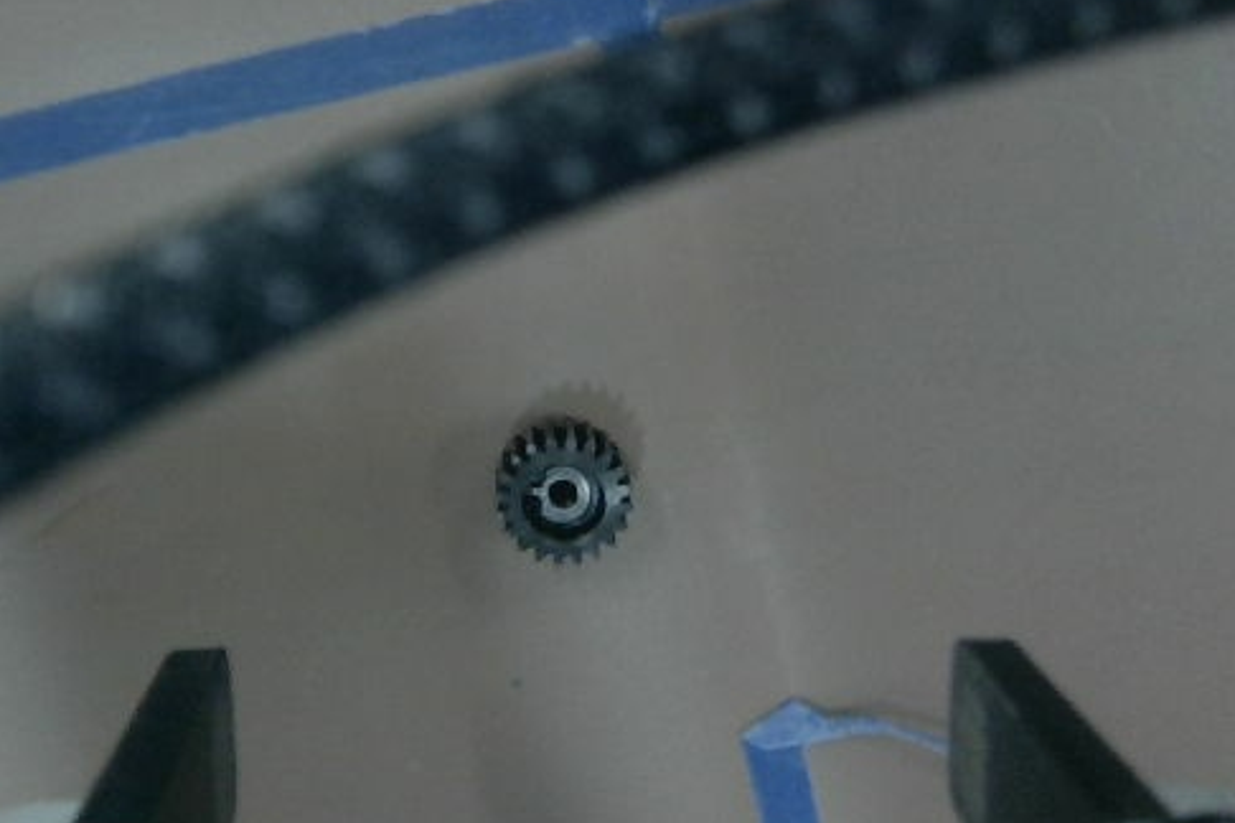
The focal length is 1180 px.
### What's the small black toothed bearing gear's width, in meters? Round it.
Roughly 0.02 m.

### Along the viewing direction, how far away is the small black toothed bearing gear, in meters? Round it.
Roughly 0.19 m.

